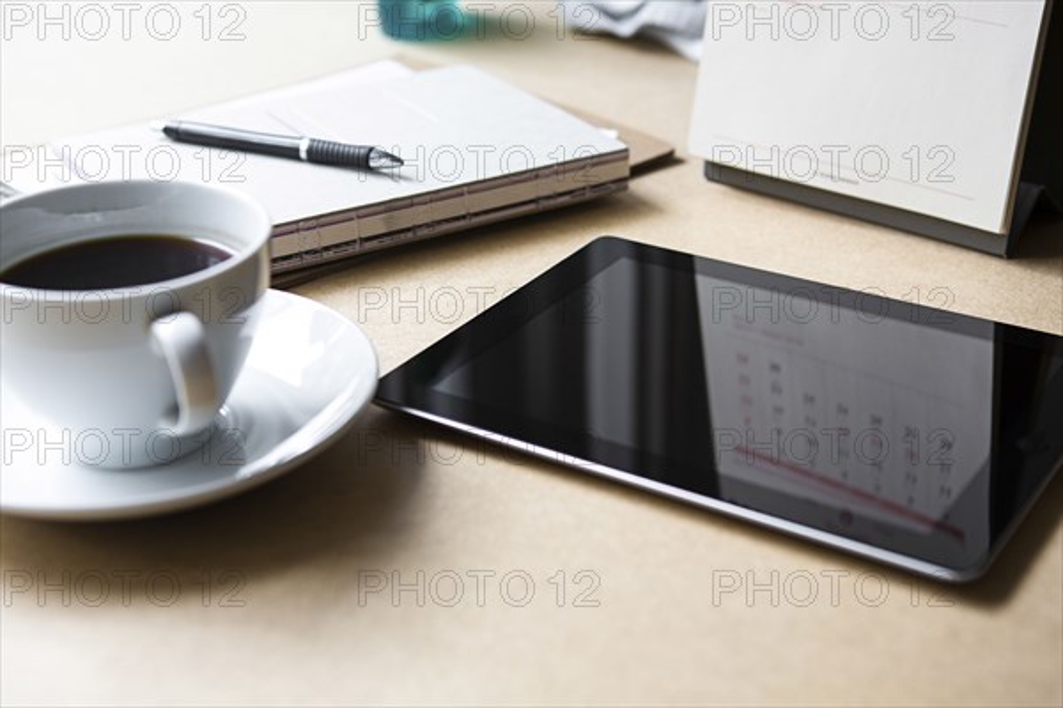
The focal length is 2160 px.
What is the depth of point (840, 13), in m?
1.076
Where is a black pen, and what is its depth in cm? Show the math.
Location: (280, 146)
Opposite edges: (153, 126), (401, 163)
Size in the image = √((401 - 153)² + (163 - 126)²) = 251 px
Real size ≈ 12.4 cm
Distance from the camera = focal length × real size / size in the image = 2160 × 12.4 / 251 = 106.7 cm
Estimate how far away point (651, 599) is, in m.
0.797
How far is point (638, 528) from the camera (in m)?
0.830
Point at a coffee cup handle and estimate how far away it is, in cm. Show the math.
Location: (188, 370)
Opposite edges: (178, 312), (201, 429)
Size in the image = √((201 - 178)² + (429 - 312)²) = 119 px
Real size ≈ 4.3 cm
Distance from the camera = focal length × real size / size in the image = 2160 × 4.3 / 119 = 78.1 cm
